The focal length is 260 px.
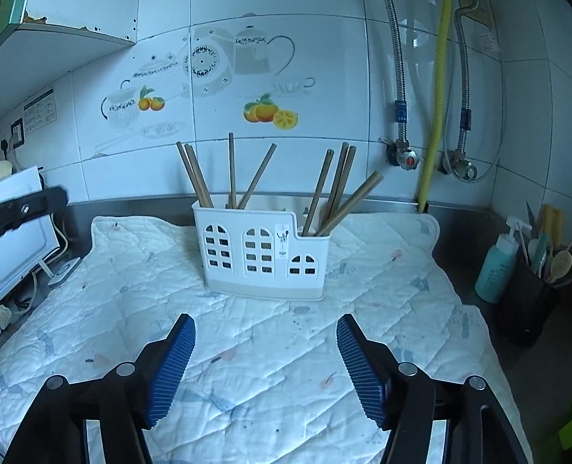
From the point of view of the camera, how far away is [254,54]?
15.53 inches

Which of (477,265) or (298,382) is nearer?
(298,382)

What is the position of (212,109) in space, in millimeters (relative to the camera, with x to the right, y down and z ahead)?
(-134, -233, 442)

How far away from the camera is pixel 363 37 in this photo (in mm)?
367

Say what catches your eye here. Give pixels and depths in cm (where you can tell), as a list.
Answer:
- quilted mat [264, 387]: 24.7 cm
- white plastic utensil holder [260, 255]: 36.0 cm
- teal spray bottle [496, 264]

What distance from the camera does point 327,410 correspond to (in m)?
0.220

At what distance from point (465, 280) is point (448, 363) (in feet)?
0.800

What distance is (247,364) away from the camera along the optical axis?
27.5 cm

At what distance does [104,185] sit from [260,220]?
44.9 cm

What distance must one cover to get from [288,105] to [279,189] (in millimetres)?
164

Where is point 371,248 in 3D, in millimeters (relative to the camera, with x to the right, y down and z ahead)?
(169, 30, 497)

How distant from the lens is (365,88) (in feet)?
1.350

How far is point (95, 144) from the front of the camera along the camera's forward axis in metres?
0.468

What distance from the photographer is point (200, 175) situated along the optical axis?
0.382 metres

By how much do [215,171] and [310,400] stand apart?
16.92 inches

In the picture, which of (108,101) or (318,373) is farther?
(108,101)

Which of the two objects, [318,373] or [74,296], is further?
[74,296]

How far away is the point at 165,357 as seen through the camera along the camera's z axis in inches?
3.00
